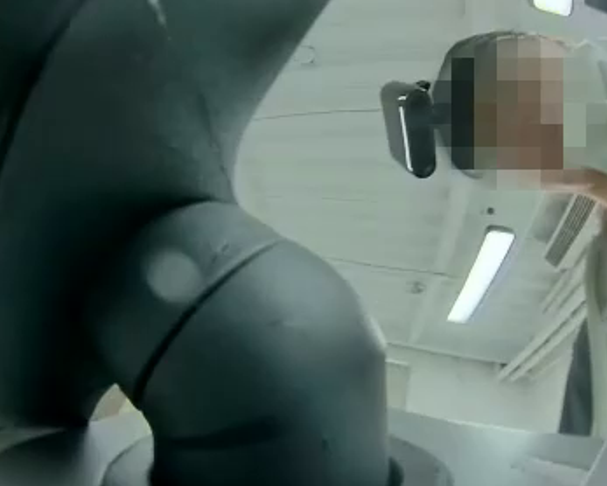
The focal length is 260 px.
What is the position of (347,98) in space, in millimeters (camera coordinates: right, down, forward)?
(291, -907, 1577)

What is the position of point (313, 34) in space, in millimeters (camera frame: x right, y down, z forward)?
(95, -1204, 1328)

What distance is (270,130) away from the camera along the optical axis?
190.4 cm

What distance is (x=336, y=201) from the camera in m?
2.231

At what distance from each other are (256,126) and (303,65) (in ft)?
1.955

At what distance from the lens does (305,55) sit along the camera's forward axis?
143.5cm

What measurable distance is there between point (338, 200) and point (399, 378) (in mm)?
2743

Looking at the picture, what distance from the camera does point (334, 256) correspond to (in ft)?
8.967

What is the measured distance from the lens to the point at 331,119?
1714 millimetres

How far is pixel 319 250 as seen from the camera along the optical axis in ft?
9.051

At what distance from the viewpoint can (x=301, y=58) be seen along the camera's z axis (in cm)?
145.6

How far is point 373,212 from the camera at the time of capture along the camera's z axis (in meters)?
2.185

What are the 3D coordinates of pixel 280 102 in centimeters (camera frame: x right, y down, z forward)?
(-13.6, -97.2, 171.2)

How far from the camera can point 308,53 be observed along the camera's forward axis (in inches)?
55.96
